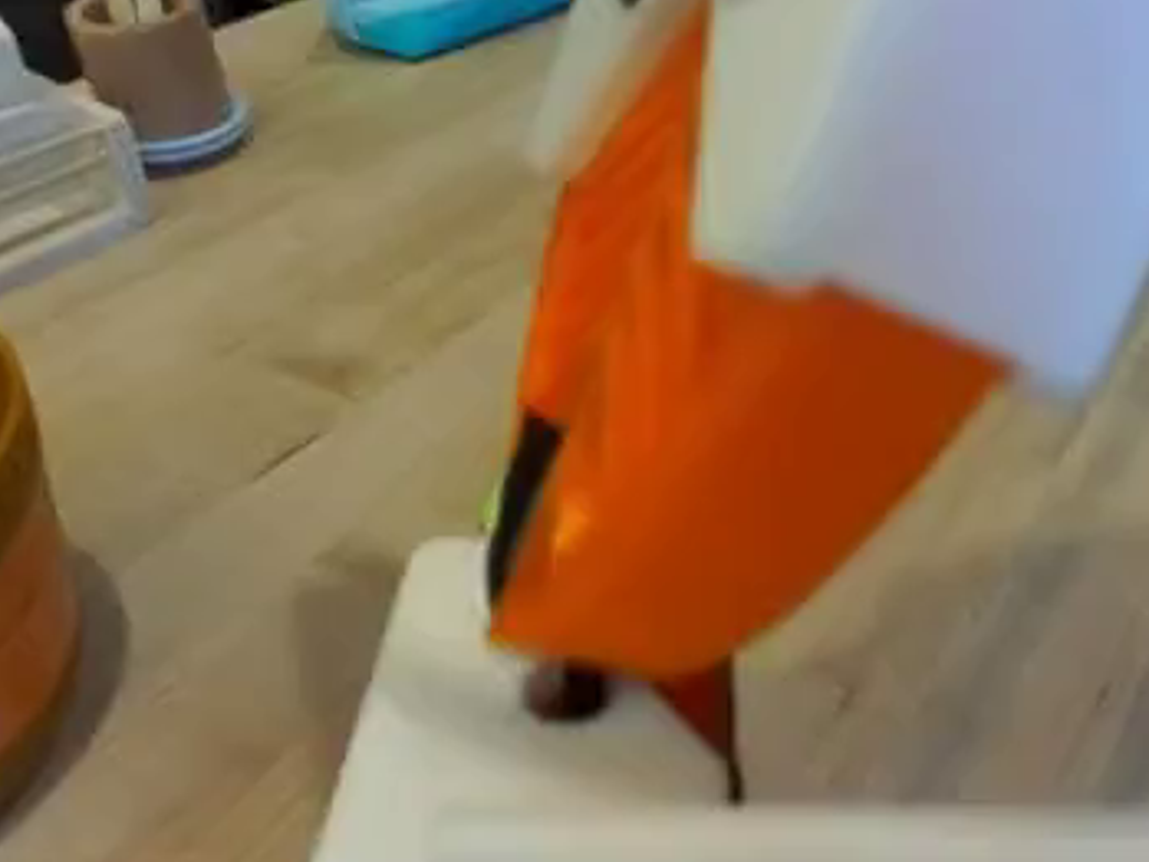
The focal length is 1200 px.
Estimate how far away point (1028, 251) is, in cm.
9.8
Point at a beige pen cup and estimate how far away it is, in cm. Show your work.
Pixel: (153, 67)
Endpoints: (90, 79), (213, 40)
Size in pixels = √((213 - 90)² + (79 - 40)²) = 129 px
True size ≈ 5.6 cm
Depth = focal length × true size / size in pixels = 1200 × 5.6 / 129 = 52.1 cm
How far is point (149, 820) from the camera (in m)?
0.31
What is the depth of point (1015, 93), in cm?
9.4
